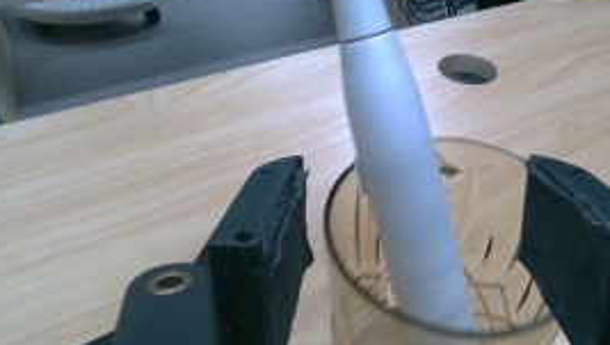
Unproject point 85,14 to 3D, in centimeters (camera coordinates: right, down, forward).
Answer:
(-65.6, -47.9, 157.8)

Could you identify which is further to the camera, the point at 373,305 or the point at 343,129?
the point at 343,129

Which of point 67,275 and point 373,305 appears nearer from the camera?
point 373,305

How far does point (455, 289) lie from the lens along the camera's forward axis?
0.139m

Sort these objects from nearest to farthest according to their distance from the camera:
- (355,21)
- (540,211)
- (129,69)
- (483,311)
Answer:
(540,211), (355,21), (483,311), (129,69)

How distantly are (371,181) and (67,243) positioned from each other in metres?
0.201

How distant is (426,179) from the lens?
13.4cm

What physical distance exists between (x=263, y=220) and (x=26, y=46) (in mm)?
1784

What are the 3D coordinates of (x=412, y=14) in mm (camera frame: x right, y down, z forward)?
(375, -548, 1683)

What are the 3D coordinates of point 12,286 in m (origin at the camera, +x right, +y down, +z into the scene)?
(-0.140, 0.055, 0.257)

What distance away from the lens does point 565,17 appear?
0.466m

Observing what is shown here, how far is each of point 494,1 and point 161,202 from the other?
53.12 inches

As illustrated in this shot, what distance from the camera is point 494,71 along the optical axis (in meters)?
0.391

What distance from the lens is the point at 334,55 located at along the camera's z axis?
0.414 m

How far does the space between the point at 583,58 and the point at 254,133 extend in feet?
0.957

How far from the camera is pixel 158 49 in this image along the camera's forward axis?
1.584 metres

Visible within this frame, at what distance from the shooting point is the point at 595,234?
72 mm

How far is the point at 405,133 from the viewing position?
0.129m

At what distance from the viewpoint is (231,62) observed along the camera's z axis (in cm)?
152.0

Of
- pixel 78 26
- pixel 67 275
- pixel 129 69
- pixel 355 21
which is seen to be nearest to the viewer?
pixel 355 21

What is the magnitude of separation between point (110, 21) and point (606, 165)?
1728mm

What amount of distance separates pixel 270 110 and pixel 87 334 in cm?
18.6

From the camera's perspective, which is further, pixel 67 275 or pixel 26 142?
pixel 26 142
